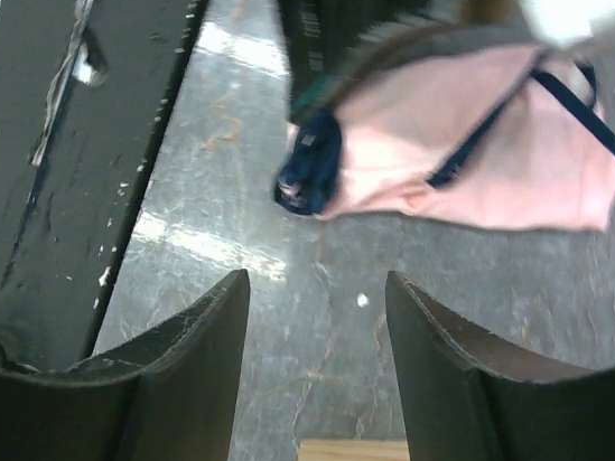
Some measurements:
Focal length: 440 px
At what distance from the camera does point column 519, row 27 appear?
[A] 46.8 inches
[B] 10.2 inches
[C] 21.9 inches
B
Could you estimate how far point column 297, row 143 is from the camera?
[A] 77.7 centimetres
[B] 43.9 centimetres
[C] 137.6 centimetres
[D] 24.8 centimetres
D
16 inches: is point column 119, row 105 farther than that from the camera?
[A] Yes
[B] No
B
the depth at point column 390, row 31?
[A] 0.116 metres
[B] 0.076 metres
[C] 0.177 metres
C
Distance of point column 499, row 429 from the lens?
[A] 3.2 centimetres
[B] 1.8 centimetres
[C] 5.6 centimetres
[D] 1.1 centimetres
C
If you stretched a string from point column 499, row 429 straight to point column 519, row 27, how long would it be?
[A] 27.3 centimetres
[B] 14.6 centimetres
A
